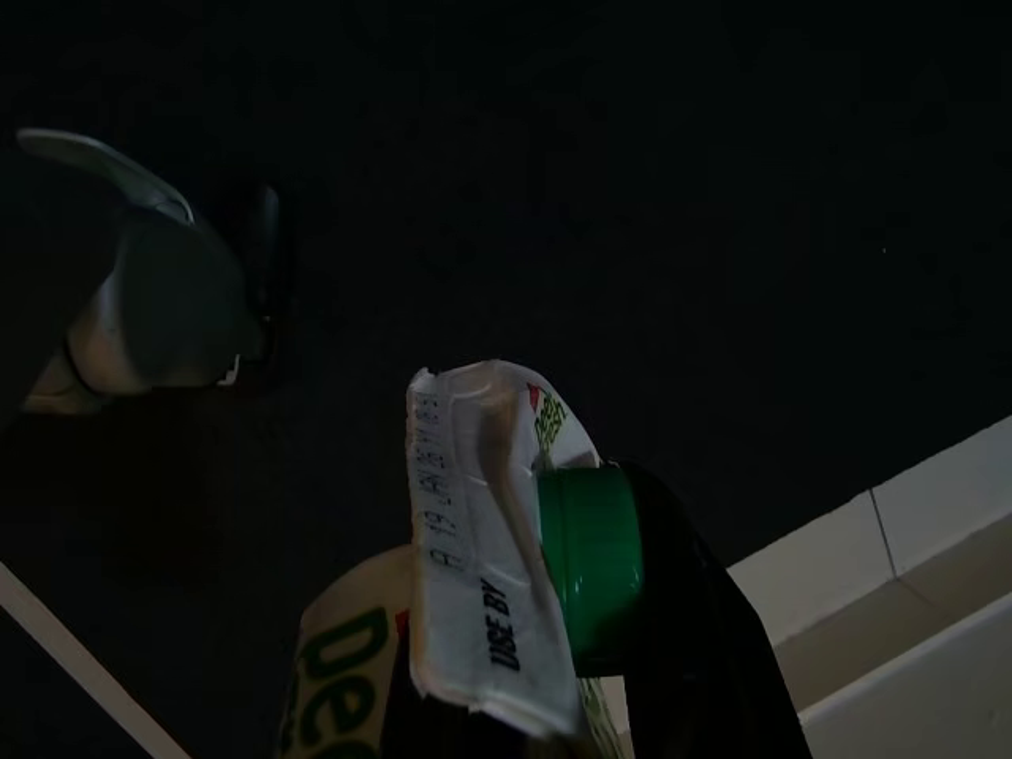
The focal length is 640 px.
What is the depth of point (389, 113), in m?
0.59
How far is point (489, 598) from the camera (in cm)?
6.1
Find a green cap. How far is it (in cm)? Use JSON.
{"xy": [592, 546], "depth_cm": 7.0}
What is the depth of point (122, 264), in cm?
23.8
